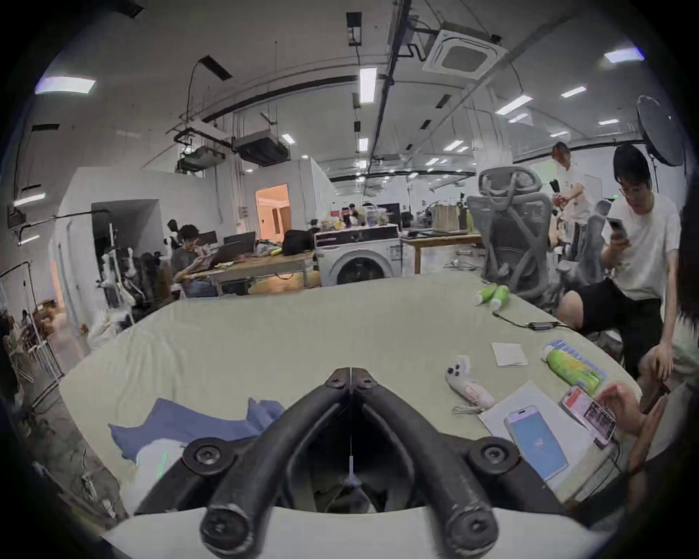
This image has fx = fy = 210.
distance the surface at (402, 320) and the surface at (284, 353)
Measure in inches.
15.1 inches
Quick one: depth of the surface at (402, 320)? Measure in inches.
26.0 inches
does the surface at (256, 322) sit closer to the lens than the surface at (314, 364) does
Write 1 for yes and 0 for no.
0
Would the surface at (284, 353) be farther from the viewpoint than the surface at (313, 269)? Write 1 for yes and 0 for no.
0
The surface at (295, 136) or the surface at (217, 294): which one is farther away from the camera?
The surface at (295, 136)
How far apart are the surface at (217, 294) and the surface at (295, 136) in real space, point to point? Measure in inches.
300.5 inches
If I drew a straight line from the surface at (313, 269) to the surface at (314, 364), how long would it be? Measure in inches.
45.8 inches
